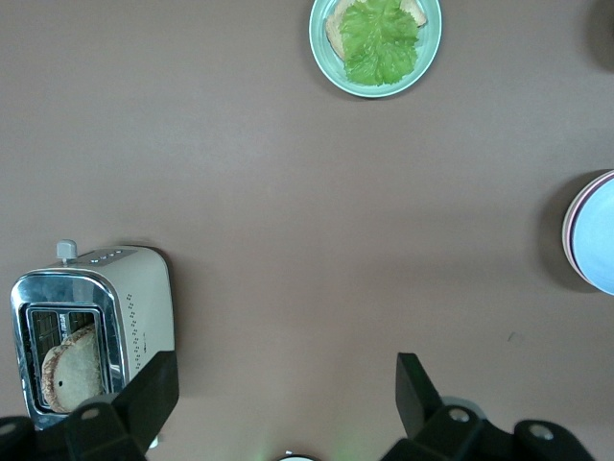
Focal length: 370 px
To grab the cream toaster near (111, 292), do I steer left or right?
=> left
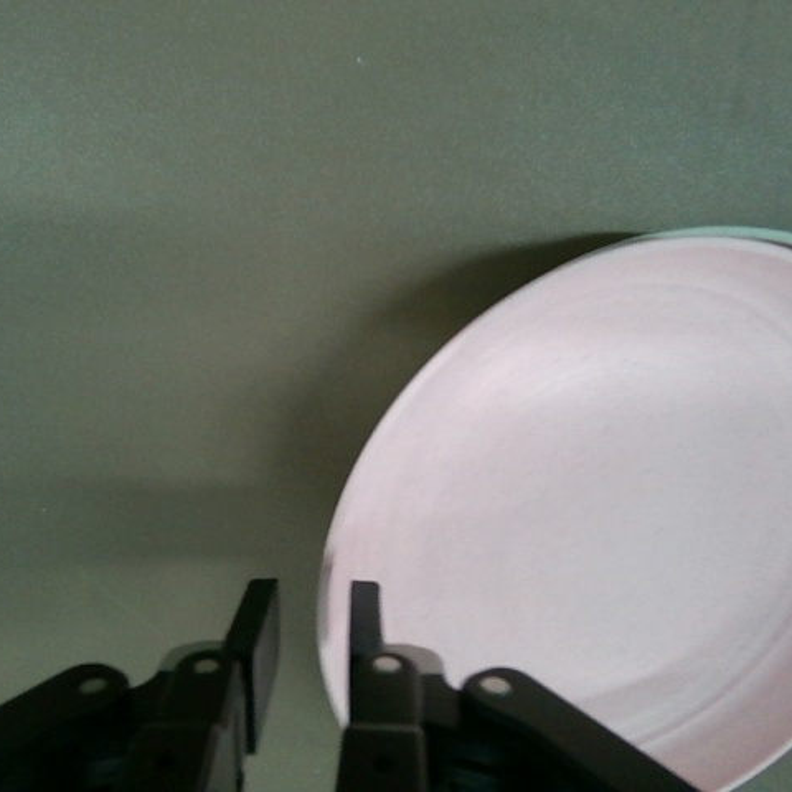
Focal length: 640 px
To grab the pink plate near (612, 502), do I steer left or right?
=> right
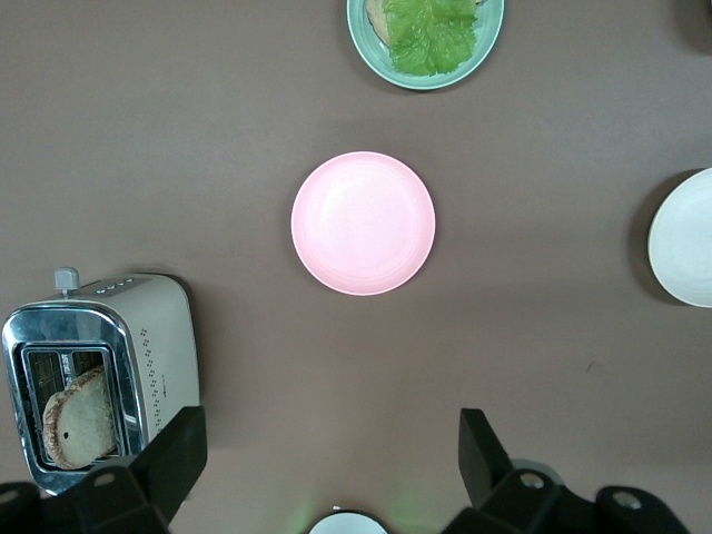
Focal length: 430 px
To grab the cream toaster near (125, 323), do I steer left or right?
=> left
